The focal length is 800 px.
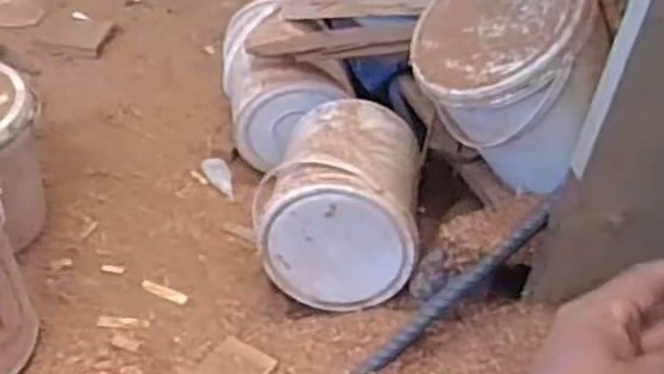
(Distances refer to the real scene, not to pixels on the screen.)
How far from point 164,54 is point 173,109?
170 millimetres

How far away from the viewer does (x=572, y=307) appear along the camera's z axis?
0.328 m

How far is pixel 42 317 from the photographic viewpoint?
0.970 m

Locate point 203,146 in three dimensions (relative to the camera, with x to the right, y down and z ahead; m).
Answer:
(-0.200, -0.062, 1.240)

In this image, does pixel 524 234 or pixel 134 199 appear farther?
pixel 134 199

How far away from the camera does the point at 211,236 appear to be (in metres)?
1.084

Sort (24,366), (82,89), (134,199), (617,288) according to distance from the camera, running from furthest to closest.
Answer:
(82,89), (134,199), (24,366), (617,288)

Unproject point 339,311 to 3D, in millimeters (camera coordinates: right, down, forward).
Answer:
(9, 149, 952)

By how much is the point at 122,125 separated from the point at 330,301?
0.537 meters

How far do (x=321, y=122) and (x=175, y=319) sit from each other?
0.978 feet

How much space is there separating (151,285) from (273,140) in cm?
25.9

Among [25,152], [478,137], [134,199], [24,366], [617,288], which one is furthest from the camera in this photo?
[134,199]

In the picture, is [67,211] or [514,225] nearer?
[514,225]

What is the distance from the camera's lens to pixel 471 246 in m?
0.792

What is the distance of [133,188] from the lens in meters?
1.164

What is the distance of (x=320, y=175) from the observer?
0.881 m

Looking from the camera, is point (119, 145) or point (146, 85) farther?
point (146, 85)

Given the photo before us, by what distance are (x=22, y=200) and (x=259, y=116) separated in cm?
32.9

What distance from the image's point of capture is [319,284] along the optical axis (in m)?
0.931

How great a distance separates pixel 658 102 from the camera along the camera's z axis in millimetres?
902

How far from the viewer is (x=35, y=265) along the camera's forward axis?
3.387ft

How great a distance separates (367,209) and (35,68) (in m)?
0.788

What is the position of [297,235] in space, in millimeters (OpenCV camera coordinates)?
(-39, 55, 900)
